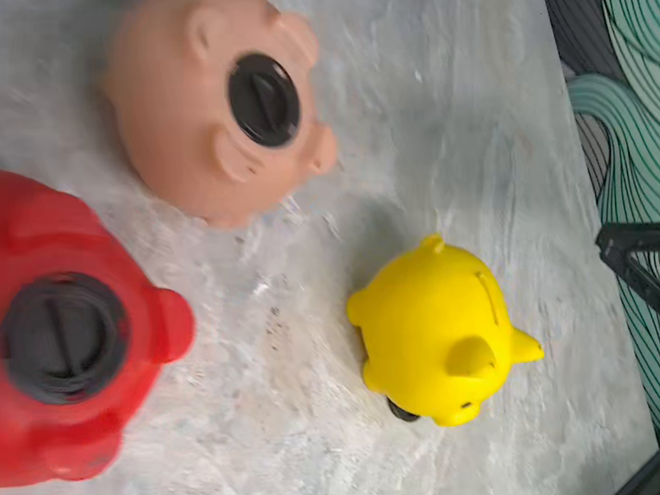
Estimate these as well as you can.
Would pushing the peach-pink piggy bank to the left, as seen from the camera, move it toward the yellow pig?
no

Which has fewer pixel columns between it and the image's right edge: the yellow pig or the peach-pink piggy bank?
the yellow pig

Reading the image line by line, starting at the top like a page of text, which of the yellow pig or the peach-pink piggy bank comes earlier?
the peach-pink piggy bank

